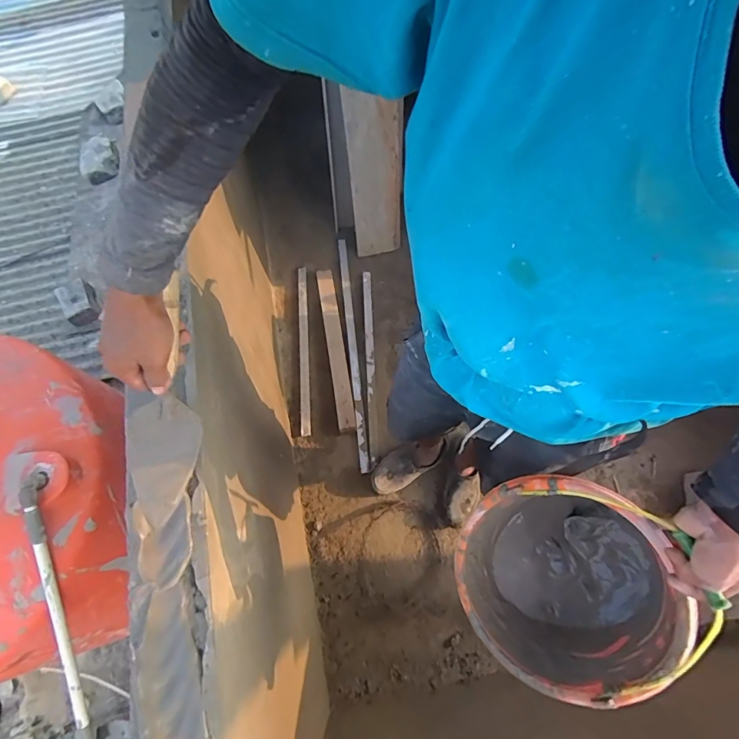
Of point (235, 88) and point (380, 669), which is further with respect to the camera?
point (380, 669)

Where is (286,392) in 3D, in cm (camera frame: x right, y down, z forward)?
(-27.7, 7.8, 145.5)

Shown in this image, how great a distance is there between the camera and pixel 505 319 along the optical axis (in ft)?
1.278

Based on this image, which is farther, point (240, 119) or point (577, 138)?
point (240, 119)

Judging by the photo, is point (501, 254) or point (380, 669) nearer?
point (501, 254)

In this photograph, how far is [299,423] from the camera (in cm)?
142.6

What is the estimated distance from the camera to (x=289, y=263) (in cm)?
159.5

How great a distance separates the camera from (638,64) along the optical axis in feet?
0.535

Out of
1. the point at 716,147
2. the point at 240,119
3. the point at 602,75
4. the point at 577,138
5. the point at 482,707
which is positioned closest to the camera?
the point at 716,147

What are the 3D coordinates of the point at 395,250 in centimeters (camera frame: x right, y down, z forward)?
(9.5, -44.0, 162.2)

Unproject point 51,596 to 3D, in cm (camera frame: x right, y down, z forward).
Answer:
(-65.5, 46.7, 90.0)

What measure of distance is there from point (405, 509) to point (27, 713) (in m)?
1.741

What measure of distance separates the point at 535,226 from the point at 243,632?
1.973ft

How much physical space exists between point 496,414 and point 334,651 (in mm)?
987

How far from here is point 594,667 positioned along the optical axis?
0.573 meters

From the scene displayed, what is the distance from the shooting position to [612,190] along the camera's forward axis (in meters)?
0.201

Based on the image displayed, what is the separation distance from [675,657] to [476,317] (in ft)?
1.484

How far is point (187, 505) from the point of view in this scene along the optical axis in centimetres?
53.0

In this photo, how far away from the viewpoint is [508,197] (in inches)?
10.30

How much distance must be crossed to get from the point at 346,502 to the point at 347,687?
1.542 ft

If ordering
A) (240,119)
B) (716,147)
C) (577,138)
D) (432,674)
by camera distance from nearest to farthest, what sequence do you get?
1. (716,147)
2. (577,138)
3. (240,119)
4. (432,674)

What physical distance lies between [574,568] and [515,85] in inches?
27.91

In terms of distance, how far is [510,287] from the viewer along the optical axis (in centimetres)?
34.6
